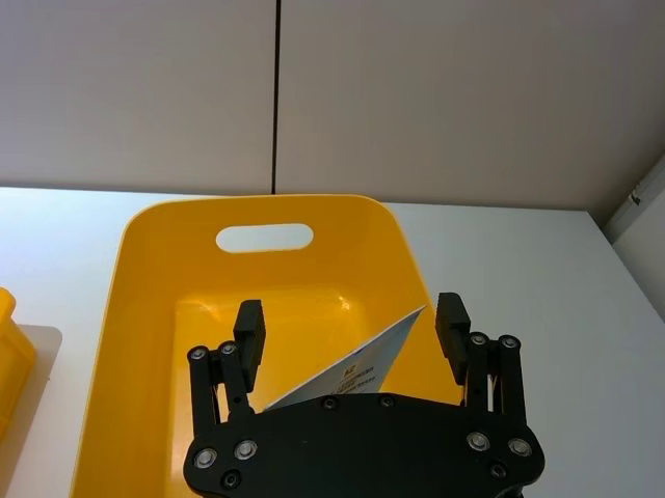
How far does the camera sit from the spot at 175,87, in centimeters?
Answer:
38.6 cm
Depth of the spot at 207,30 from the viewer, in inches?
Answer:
13.7 in
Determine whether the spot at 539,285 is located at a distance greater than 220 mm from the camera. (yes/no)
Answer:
yes
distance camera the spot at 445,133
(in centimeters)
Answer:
45.1 cm
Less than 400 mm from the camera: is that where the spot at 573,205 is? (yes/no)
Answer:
no
